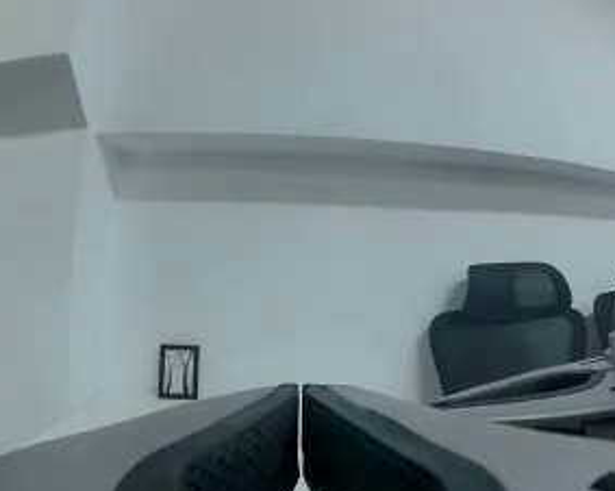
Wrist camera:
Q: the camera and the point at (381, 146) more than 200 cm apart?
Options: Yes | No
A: No
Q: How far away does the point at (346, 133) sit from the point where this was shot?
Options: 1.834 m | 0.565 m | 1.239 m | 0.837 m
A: 0.837 m
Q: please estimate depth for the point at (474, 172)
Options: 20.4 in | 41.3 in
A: 41.3 in
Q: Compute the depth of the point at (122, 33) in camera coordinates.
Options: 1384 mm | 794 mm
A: 794 mm
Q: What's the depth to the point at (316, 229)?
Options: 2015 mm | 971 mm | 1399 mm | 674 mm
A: 971 mm
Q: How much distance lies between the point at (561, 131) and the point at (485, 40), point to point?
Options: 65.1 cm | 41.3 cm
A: 41.3 cm
